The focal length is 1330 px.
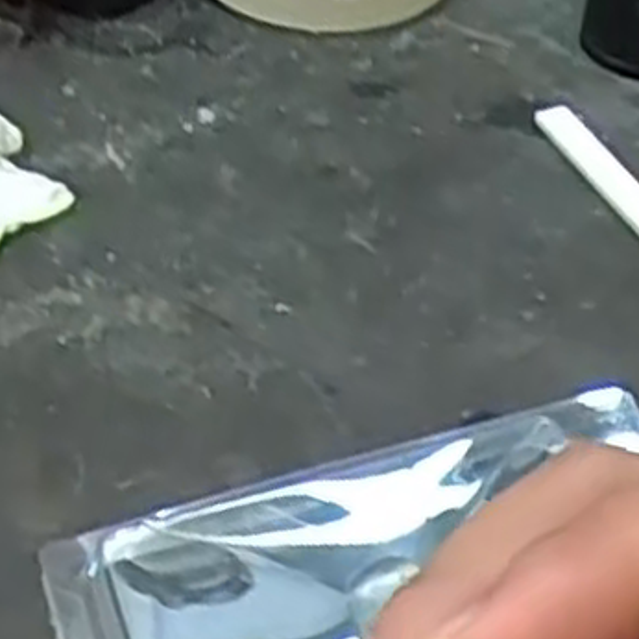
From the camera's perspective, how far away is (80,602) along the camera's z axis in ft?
0.87

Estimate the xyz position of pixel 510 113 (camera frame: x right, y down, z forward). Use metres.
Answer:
(0.056, -0.060, 0.392)

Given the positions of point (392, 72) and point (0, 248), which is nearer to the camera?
point (0, 248)

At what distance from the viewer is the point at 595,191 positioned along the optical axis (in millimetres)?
367

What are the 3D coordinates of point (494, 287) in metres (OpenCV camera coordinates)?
(0.044, -0.008, 0.337)

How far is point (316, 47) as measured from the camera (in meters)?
0.41

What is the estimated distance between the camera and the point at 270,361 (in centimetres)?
32.0

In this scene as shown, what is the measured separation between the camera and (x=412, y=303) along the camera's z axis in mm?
334

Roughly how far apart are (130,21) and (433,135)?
0.346ft

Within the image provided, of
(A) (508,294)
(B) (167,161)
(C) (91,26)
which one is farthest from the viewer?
(C) (91,26)

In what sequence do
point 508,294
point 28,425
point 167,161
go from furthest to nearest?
point 167,161 > point 508,294 > point 28,425

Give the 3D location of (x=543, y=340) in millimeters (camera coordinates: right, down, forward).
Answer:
(55, 5, 327)

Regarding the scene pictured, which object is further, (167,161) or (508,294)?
(167,161)

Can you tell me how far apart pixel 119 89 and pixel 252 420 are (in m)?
0.14

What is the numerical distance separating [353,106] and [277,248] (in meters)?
0.06

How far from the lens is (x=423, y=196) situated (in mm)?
365

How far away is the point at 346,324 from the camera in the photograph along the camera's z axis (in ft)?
1.09

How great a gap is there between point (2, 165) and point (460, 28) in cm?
15.1

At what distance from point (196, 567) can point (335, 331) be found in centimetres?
8.6

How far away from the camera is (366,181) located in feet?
1.22

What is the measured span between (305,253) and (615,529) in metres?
0.20

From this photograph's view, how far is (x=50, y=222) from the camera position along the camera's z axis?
0.36 m

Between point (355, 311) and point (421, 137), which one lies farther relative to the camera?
point (421, 137)
